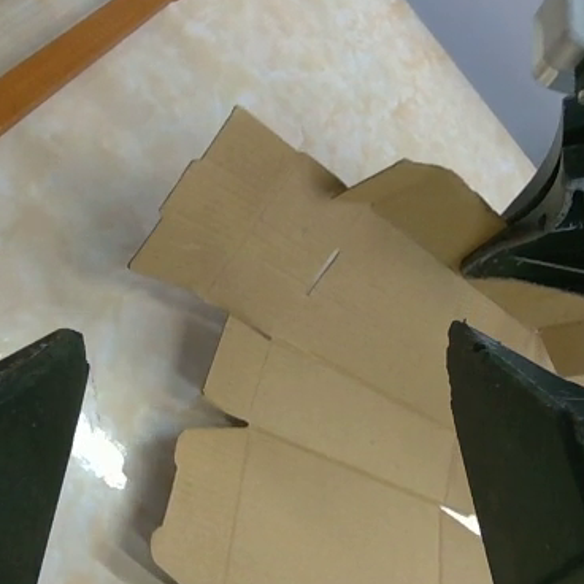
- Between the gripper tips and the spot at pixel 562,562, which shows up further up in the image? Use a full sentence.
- In the image, the gripper tips appear further up.
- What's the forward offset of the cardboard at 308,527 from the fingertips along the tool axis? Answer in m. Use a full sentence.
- The approach depth from the fingertips to the cardboard at 308,527 is about 0.027 meters.
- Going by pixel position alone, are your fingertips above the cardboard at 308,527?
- Yes.
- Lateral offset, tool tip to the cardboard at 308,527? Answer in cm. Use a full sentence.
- In the left-right direction, the cardboard at 308,527 is displaced from the claw by 2.6 centimeters to the right.
